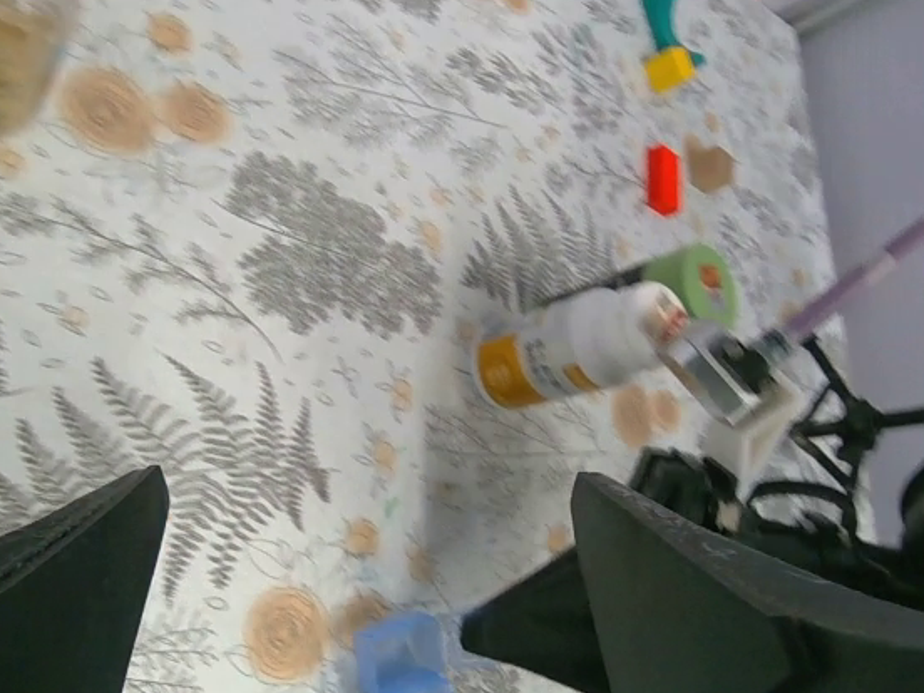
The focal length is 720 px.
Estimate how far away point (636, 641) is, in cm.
11.3
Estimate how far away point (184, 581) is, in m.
0.291
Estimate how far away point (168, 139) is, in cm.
32.1
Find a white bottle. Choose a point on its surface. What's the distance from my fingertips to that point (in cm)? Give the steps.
Where the fingertips would meet: at (366, 488), depth ≈ 14.9 cm
White bottle: at (588, 340), depth ≈ 34.0 cm
Forward = object depth - fingertip depth = 34.0 - 14.9 = 19.1 cm
Right of the fingertips ≈ 10.2 cm
Down from the fingertips ≈ -4.6 cm
Distance = √(forward² + right² + down²) = √(19.1² + 10.2² + (-4.6)²) = 22.1 cm
